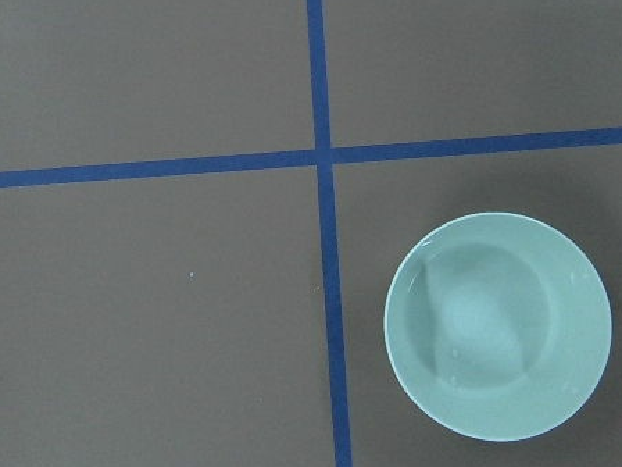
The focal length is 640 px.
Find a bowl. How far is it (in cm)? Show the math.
Location: (500, 328)
Edges: (385, 326), (611, 326)
Size in the image = 611 − 385 = 226 px
True size ≈ 12.4 cm
Distance from the camera = focal length × true size ÷ size in the image = 640 × 12.4 ÷ 226 = 35.1 cm
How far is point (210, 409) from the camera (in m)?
0.39
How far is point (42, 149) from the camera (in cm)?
40.9
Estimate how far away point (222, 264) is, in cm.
39.8
